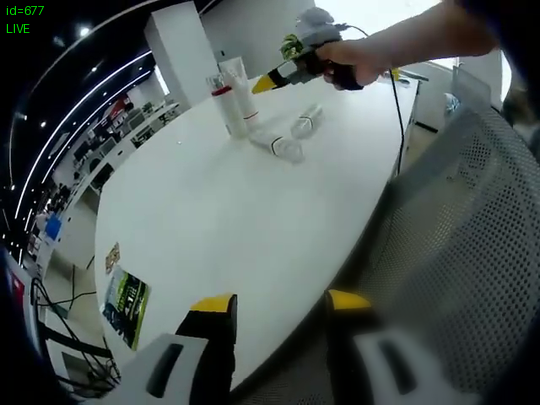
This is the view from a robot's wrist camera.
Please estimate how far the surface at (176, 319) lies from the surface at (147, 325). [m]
Around 0.065 meters.
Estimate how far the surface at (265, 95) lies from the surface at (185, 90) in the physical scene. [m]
Around 2.297 meters.
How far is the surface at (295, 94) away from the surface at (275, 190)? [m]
Around 0.468 meters.
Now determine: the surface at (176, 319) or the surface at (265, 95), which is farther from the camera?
The surface at (265, 95).
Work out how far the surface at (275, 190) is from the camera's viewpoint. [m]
Around 0.248 meters.
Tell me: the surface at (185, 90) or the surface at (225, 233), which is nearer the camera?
The surface at (225, 233).
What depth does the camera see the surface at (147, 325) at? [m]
Around 0.159 meters.
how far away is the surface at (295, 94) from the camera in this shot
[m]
Around 0.516 meters.
